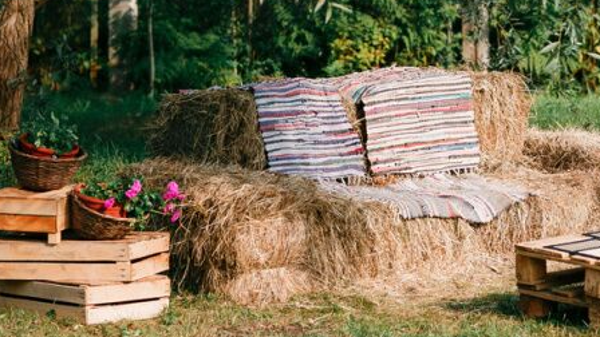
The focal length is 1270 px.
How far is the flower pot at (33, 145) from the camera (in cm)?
641.4
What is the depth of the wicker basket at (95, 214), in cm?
620.7
